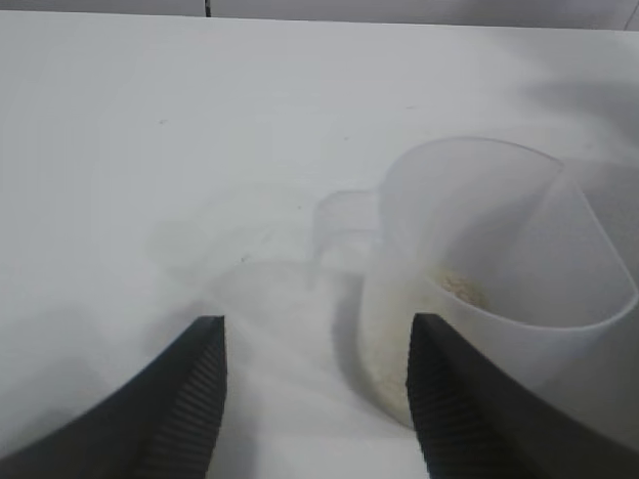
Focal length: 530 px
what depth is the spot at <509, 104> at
Seen from the camera, the spot at <509, 104> lies at a depth of 32.9 centimetres.
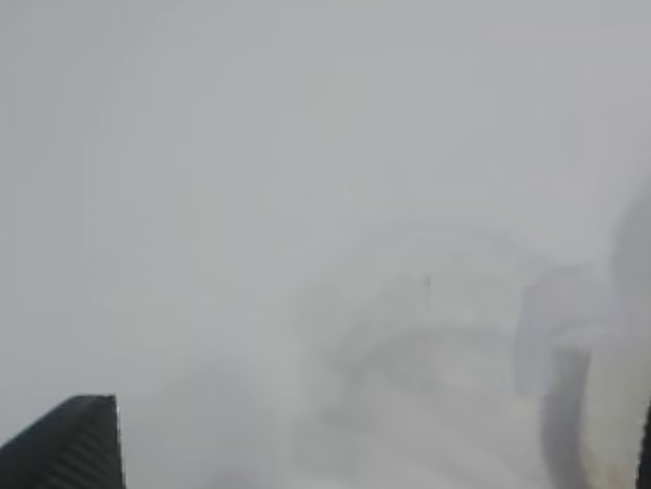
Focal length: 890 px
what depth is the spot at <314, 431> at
Seen from the camera, the spot at <314, 431> lies at a depth of 24.2 centimetres.
